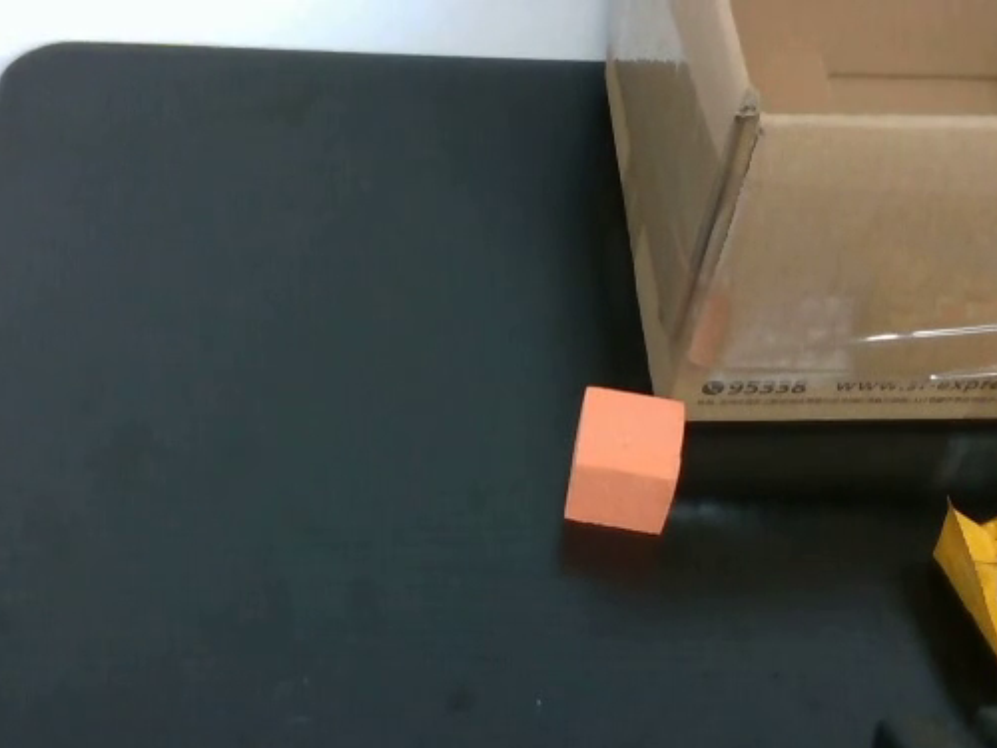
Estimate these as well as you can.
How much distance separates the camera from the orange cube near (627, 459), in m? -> about 0.42 meters
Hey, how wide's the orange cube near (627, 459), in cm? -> about 4 centimeters
